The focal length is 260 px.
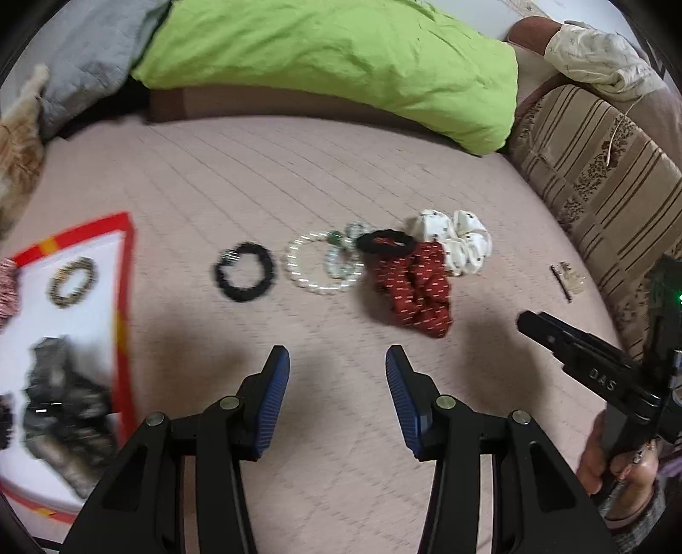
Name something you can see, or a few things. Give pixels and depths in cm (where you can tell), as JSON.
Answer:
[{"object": "pearl bracelet", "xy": [317, 269]}, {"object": "dark scrunchie", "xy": [59, 405]}, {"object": "red patterned scrunchie", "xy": [415, 290], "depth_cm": 20.9}, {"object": "gold bracelet", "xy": [72, 281]}, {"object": "black hair tie", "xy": [244, 278]}, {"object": "black scrunchie", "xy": [384, 243], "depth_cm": 22.6}]

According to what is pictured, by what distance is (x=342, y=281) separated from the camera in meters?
0.23

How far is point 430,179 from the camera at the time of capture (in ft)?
1.17

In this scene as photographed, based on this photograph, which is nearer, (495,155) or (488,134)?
(488,134)

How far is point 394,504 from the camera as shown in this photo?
0.442 ft

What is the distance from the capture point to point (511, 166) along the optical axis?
0.52 meters

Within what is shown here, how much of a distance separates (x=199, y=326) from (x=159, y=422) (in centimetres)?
12.9

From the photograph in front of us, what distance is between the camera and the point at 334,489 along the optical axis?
13.6 centimetres

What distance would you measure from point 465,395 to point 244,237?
9.63 inches

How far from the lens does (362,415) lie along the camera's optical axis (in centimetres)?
17.1

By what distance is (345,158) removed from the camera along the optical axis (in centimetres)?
33.9

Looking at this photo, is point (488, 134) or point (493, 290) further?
point (488, 134)

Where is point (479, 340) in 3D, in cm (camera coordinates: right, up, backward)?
(13.7, -5.3, -22.6)

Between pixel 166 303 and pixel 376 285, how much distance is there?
18.4 centimetres

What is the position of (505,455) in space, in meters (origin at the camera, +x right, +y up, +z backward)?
(0.052, -0.053, -0.057)

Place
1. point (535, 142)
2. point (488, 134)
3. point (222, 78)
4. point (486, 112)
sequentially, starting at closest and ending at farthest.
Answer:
point (222, 78) < point (486, 112) < point (488, 134) < point (535, 142)

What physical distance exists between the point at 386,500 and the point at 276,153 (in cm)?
39.5

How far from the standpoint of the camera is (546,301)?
0.908 ft
